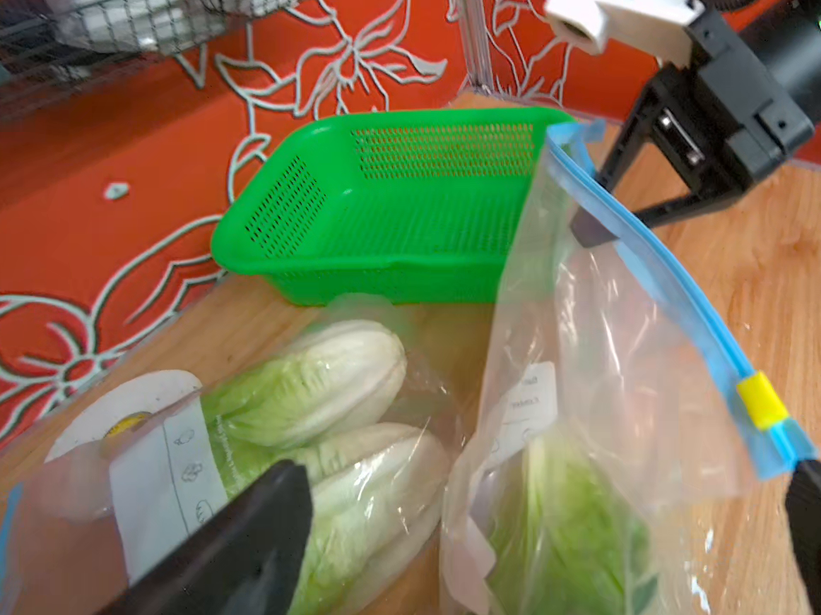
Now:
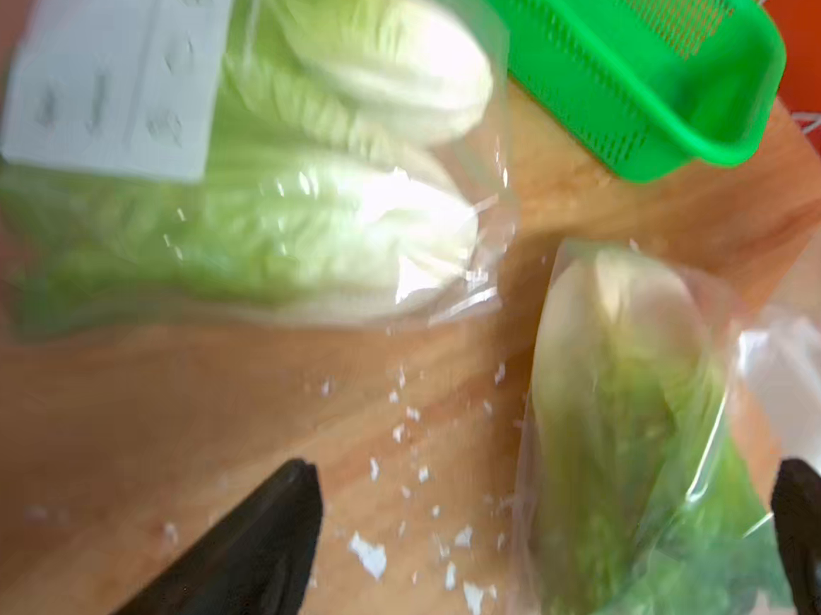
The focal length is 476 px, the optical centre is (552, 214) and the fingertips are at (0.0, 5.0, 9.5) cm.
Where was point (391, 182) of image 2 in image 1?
[356, 473]
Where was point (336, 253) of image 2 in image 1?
[353, 540]
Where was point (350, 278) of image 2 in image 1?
[373, 546]
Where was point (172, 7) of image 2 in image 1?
[185, 490]
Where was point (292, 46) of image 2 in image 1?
[260, 443]
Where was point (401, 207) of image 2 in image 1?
[371, 480]
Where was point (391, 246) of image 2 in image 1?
[383, 507]
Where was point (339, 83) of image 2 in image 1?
[299, 437]
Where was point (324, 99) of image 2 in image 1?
[295, 456]
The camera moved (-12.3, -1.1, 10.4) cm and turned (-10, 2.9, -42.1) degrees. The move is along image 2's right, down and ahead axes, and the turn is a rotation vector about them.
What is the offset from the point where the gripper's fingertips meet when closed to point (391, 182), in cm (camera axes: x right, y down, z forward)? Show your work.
In image 1: (356, 473)
Lens distortion: small, but non-square pixels can throw off triangulation
Estimated depth ≈ 21.0 cm
Right of the camera = (x − centre x) × depth ÷ focal length = (391 − 552) × 21.0 ÷ 476 = -7.1 cm
Down from the camera = (y − centre y) × depth ÷ focal length = (182 − 214) × 21.0 ÷ 476 = -1.4 cm
Offset = (right, down, depth) − fingertips = (-7.1, -1.4, 21.0) − (0.0, 5.0, 9.5) = (-7.1, -6.4, 11.5) cm
Is that point where the fingertips would close? no
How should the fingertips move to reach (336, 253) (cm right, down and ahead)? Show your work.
In image 1: (353, 540)
Lens distortion: small, but non-square pixels can throw off triangulation
Estimated depth ≈ 19.7 cm
Right of the camera = (x − centre x) × depth ÷ focal length = (336 − 552) × 19.7 ÷ 476 = -8.9 cm
Down from the camera = (y − centre y) × depth ÷ focal length = (253 − 214) × 19.7 ÷ 476 = 1.6 cm
Offset = (right, down, depth) − fingertips = (-8.9, 1.6, 19.7) − (0.0, 5.0, 9.5) = (-8.9, -3.4, 10.2) cm
Is that point where the fingertips would close? no
